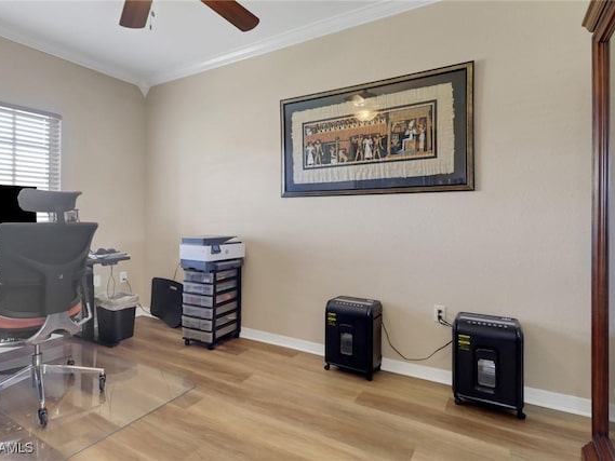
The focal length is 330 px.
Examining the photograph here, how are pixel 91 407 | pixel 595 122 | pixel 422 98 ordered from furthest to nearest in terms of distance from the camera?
pixel 422 98 > pixel 91 407 > pixel 595 122

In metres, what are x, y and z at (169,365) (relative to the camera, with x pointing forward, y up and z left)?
(2.46, -1.02, 1.04)

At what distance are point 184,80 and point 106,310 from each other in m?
2.40

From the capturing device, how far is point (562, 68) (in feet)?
6.24

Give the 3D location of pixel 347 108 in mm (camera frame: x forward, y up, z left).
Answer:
(2546, 948, -310)

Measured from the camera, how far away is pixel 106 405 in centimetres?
193

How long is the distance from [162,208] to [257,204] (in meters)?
1.32

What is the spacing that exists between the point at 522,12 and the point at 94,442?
335 cm

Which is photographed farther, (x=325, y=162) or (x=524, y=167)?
(x=325, y=162)

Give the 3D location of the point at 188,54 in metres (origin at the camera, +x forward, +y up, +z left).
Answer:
(3.12, 1.68, 1.14)

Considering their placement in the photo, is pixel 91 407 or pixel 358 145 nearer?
pixel 91 407

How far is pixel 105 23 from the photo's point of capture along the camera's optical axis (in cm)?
261

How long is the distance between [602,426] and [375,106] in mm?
2196

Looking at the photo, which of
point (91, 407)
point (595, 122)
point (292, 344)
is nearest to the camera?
point (595, 122)

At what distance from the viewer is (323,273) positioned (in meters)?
2.68

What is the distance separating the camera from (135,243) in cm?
367

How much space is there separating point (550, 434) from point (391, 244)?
1.34 meters

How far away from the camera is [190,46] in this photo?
2978 mm

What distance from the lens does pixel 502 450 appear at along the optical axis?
157cm

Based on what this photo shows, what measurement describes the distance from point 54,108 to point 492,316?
3.96 m

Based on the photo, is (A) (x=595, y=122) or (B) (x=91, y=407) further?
(B) (x=91, y=407)

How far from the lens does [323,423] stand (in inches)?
70.0

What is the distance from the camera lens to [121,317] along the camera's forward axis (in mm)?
2890
